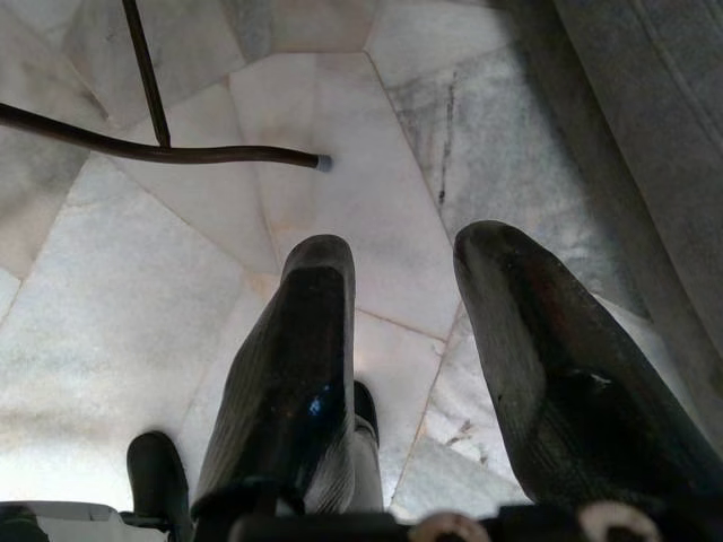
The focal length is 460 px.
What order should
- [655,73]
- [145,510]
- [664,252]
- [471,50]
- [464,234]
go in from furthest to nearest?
[471,50] > [145,510] > [664,252] > [655,73] > [464,234]

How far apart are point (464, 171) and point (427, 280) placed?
18.4 cm

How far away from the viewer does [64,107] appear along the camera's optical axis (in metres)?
0.76

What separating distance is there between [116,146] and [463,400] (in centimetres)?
55.7

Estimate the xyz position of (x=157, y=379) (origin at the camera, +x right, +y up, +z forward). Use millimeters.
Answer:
(-294, -162, 662)

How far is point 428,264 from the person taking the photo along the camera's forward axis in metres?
0.68

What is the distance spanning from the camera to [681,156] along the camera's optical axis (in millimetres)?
381

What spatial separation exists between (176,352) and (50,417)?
7.98 inches

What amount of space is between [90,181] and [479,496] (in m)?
0.76

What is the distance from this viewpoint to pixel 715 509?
83 millimetres

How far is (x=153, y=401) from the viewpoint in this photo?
2.152ft

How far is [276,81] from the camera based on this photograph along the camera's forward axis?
75.2cm

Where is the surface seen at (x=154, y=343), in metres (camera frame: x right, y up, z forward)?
(-0.304, -0.111, 0.672)

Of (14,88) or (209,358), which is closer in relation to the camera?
(209,358)

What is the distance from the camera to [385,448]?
63.7cm

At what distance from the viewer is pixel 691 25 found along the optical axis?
1.098ft

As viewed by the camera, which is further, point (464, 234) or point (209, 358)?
point (209, 358)

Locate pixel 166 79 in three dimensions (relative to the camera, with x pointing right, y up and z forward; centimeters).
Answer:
(-32.4, 31.8, 76.0)

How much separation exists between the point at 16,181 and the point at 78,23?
11.91 inches

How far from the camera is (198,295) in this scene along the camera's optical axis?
68.3 cm

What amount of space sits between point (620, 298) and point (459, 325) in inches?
9.43

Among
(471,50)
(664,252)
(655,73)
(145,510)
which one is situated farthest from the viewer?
(471,50)
